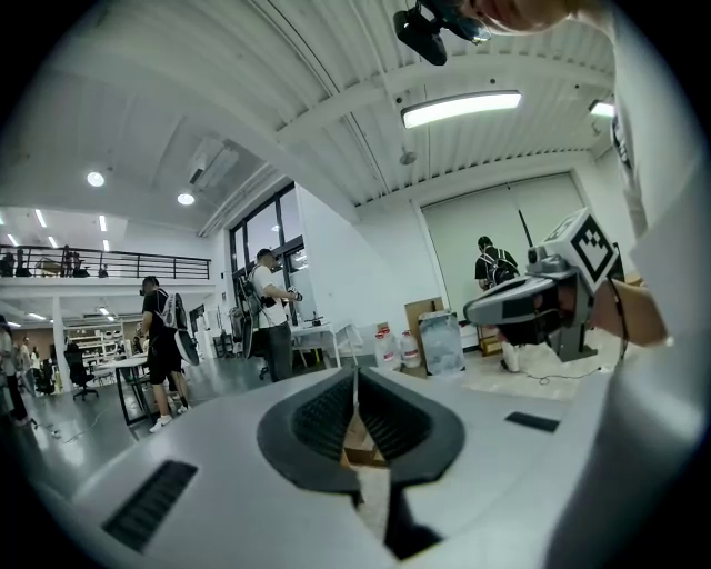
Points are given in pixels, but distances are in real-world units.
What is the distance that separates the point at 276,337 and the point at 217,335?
5325 mm

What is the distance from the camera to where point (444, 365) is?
205.2 centimetres

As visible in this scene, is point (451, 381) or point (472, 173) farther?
point (472, 173)

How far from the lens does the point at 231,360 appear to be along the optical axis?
4.153 m

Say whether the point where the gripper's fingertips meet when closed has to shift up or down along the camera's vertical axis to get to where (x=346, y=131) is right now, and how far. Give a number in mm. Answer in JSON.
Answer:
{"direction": "up", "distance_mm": 1670}

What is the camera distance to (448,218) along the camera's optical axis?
2.695 meters

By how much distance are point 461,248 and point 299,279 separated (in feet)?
11.917

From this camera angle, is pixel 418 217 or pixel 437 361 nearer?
pixel 437 361

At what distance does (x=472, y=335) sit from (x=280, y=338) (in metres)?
2.867

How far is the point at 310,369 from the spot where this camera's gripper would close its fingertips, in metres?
3.066

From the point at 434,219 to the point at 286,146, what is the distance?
8.518 feet

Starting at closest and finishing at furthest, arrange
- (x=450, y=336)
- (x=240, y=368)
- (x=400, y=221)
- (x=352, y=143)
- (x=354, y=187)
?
(x=352, y=143) < (x=450, y=336) < (x=354, y=187) < (x=400, y=221) < (x=240, y=368)

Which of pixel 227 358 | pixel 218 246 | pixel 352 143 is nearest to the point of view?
pixel 352 143

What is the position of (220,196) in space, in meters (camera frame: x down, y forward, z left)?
(-3.003, 4.390, 4.556)

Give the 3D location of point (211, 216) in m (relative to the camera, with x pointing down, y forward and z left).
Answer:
(-2.493, 4.746, 5.207)

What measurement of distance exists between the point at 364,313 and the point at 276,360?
70.19 inches

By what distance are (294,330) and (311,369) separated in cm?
86.5

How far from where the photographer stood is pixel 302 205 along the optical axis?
363.8 cm

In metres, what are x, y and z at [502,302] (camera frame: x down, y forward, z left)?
(0.019, 0.142, -0.153)

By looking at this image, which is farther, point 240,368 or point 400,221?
point 240,368

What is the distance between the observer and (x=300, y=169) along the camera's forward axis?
1531mm

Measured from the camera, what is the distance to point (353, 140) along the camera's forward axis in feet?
5.086

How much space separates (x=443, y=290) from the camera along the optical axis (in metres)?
2.562

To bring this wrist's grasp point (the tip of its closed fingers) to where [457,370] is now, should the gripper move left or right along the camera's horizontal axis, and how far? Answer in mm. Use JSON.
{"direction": "right", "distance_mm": 1407}

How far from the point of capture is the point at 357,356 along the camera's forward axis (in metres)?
3.026

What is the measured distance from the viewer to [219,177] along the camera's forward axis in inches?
143.74

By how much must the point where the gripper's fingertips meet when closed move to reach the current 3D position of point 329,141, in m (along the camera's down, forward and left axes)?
(-1.613, 1.383, 0.290)
